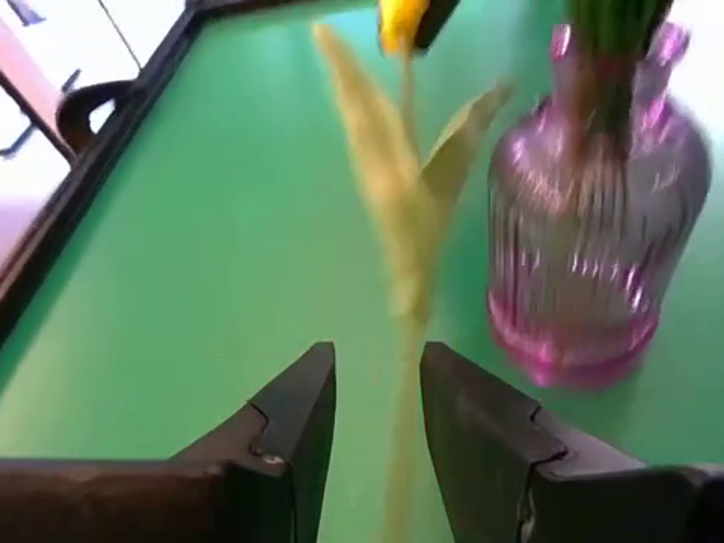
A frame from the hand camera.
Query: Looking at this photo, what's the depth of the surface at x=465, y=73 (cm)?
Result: Approximately 33.9 centimeters.
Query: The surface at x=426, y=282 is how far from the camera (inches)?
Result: Approximately 9.2 inches.
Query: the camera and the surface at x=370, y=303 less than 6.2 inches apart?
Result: No.
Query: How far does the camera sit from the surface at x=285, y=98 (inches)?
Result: Approximately 14.6 inches.
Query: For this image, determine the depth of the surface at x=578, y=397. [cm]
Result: Approximately 19.2 centimeters.
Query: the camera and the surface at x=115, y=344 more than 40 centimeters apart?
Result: No.
